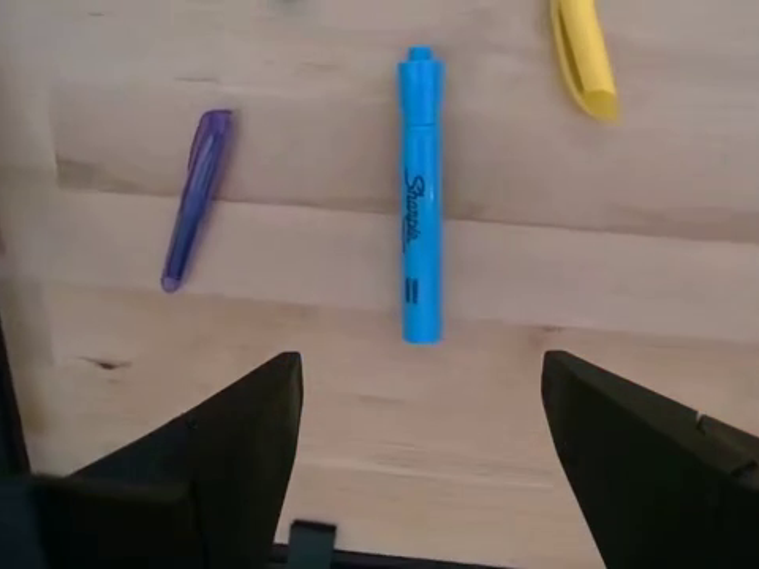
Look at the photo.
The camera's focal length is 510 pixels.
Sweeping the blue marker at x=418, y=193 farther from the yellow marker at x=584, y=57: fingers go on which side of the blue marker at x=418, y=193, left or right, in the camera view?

right

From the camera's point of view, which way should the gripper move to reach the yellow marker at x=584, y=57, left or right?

right

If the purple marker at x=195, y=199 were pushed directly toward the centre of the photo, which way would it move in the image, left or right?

right

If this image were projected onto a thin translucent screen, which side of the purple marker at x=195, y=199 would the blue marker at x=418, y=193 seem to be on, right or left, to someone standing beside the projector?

right

